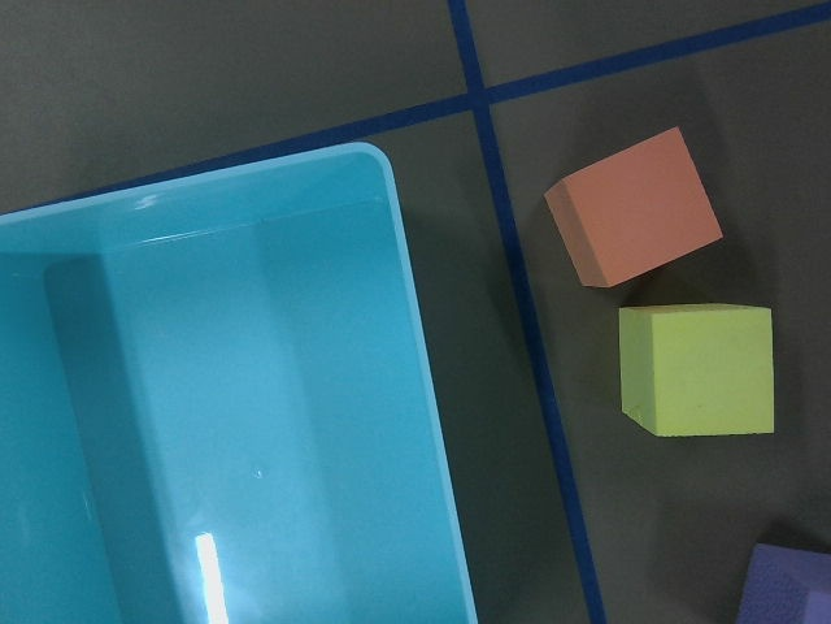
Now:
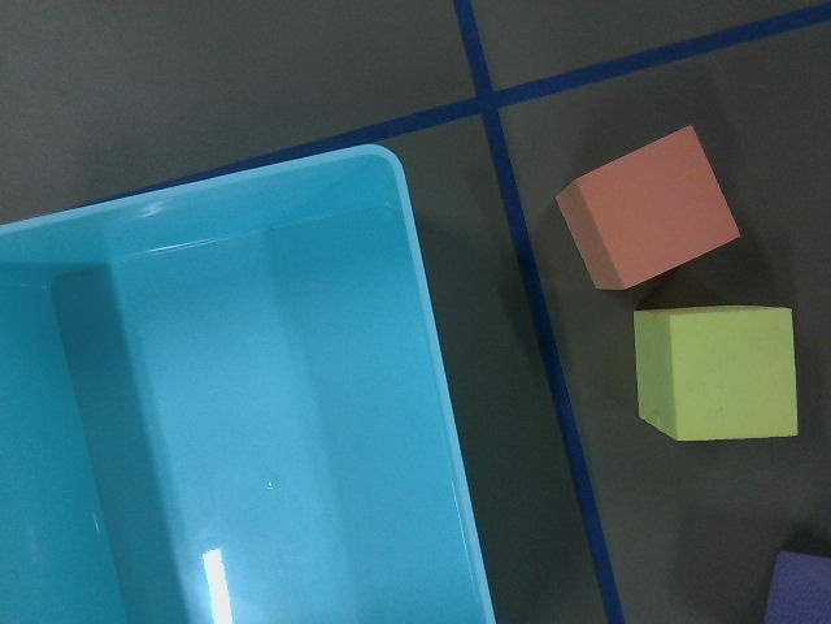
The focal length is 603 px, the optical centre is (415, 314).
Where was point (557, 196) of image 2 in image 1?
[546, 194]
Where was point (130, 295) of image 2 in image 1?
[122, 285]
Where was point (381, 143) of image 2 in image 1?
[370, 140]
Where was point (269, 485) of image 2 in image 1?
[258, 474]
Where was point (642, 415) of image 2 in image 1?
[624, 410]
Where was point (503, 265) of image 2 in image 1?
[491, 261]
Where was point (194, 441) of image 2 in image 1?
[184, 430]
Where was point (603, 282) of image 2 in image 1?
[588, 280]
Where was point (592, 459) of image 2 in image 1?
[575, 452]
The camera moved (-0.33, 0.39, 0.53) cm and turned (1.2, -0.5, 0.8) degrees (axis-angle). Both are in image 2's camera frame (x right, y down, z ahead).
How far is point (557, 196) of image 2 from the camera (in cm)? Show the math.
Same point in image 1: (546, 194)
Lens distortion: small
Corrected for the turn = (546, 194) rotated by (-1.2, 0.5, -0.8) degrees = (549, 205)
Parallax in y = 205 - 196 = 9 px, too small to triangulate
Depth ≈ 34.9 cm
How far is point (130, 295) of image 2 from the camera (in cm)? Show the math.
Same point in image 1: (122, 285)
Lens distortion: small
Corrected for the turn = (122, 285) rotated by (-1.2, 0.5, -0.8) degrees = (128, 302)
Parallax in y = 302 - 295 = 7 px, too small to triangulate
Depth ≈ 36.6 cm
